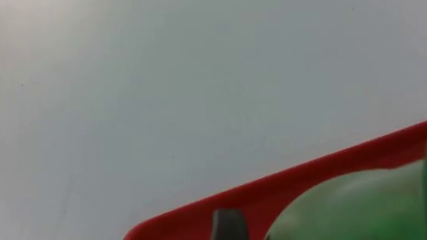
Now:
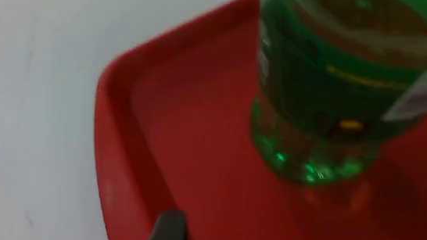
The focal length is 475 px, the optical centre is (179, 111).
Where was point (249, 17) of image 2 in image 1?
[243, 204]
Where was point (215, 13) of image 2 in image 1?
[218, 198]
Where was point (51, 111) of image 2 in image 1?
out of view
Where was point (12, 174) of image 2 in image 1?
out of view
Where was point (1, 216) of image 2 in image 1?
out of view
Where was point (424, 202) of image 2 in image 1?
out of view
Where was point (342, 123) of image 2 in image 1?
out of view
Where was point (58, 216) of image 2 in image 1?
out of view
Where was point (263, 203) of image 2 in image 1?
out of view
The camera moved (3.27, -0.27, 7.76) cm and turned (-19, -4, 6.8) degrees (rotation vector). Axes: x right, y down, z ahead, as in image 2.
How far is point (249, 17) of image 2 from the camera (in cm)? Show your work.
In image 1: (243, 204)
Lens distortion: small
Corrected for the turn = (243, 204) rotated by (19, 4, -6.8) degrees = (278, 35)
Shift in x = 278 - 249 = 29 px
Pixels from centre = 278 - 179 = 99 px
Depth = (focal length * move right - pixels from centre * move ahead) / shift = (475 * 3.27 - 99 * 7.76) / 29 = (1553.25 - 768.24) / 29 = 785.01 / 29 = 27.1 cm
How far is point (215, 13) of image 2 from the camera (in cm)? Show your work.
In image 1: (218, 198)
Lens distortion: small
Corrected for the turn = (218, 198) rotated by (19, 4, -6.8) degrees = (252, 32)
Shift in x = 252 - 215 = 37 px
Pixels from centre = 252 - 179 = 73 px
Depth = (focal length * move right - pixels from centre * move ahead) / shift = (475 * 3.27 - 73 * 7.76) / 37 = (1553.25 - 566.48) / 37 = 986.77 / 37 = 26.7 cm
